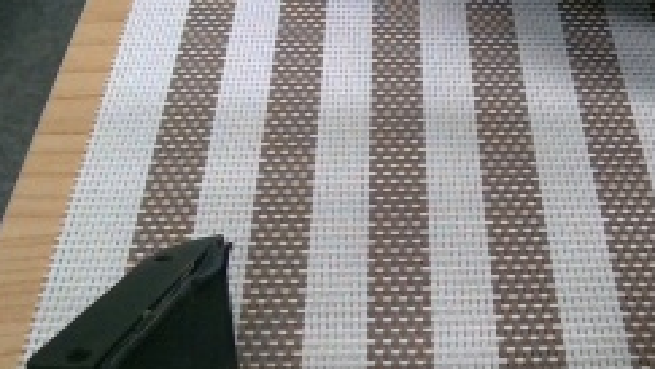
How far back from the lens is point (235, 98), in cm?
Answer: Roughly 13.5 centimetres from the viewpoint.
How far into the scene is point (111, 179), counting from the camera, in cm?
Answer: I'd say 12.7 centimetres.
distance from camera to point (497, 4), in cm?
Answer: Close to 14.3 centimetres.
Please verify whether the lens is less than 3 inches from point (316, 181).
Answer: Nope.
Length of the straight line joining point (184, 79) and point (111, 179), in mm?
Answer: I'd say 29 millimetres.
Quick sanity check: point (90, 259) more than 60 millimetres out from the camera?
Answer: Yep.
